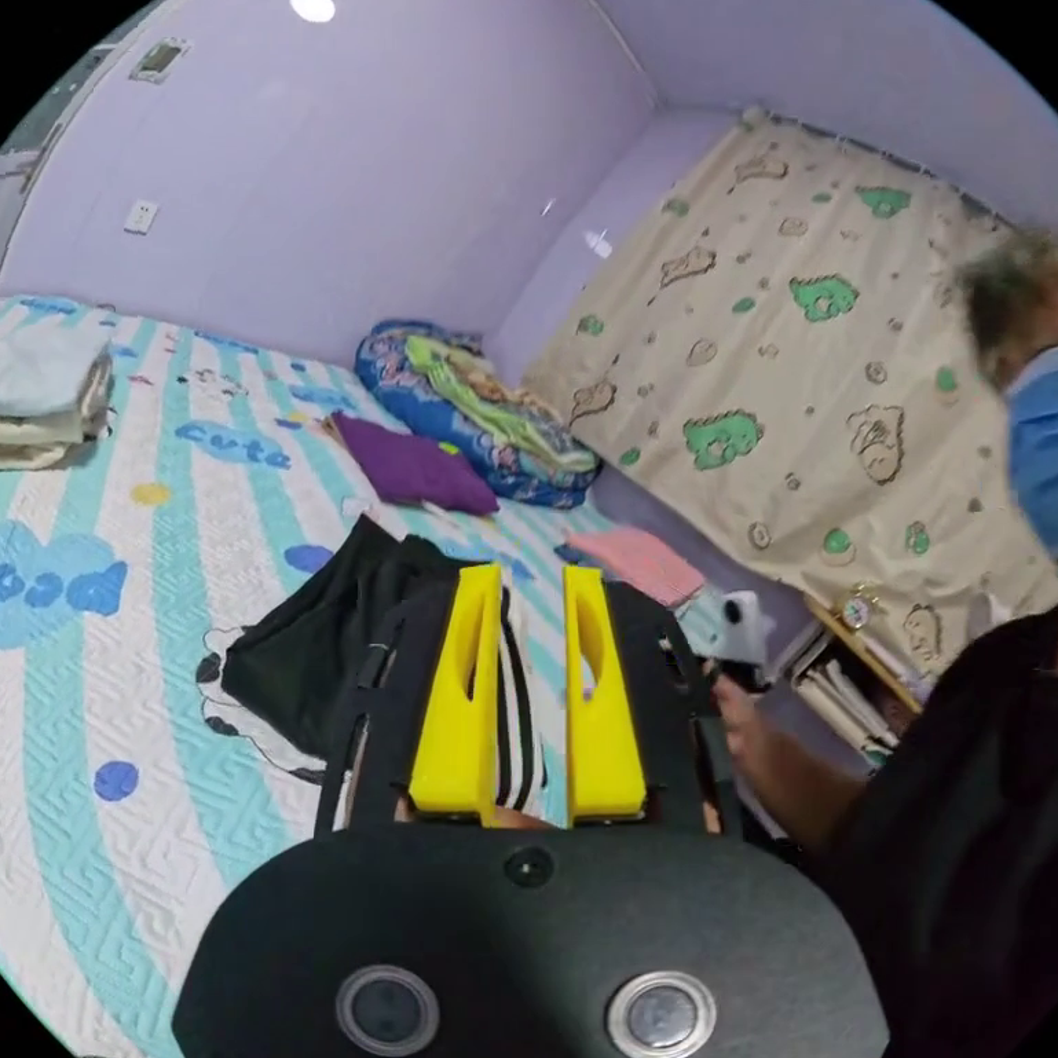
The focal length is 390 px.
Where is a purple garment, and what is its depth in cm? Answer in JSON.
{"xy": [403, 471], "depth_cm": 89.0}
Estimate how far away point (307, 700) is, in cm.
35.1
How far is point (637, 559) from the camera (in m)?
1.23
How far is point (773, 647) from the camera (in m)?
1.39
